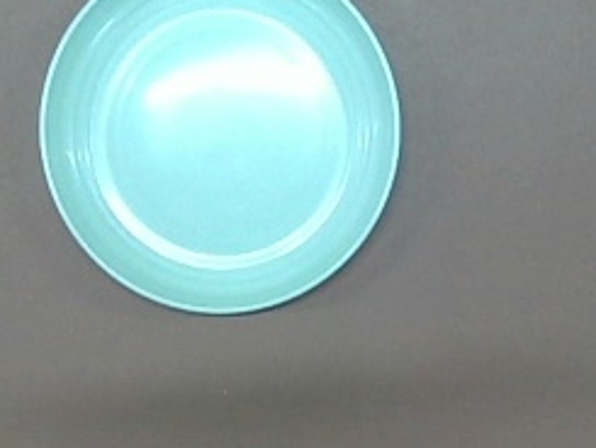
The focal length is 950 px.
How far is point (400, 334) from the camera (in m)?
0.55
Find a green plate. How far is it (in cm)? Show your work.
Pixel: (220, 115)
Edge pixels: (42, 129), (397, 129)
Apparent span = 397 − 42 = 355 px
Physical span ≈ 19.5 cm
Distance from the camera = focal length × physical span ÷ apparent span = 950 × 19.5 ÷ 355 = 52.2 cm
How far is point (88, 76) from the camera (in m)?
0.53
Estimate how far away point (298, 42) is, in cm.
52.2
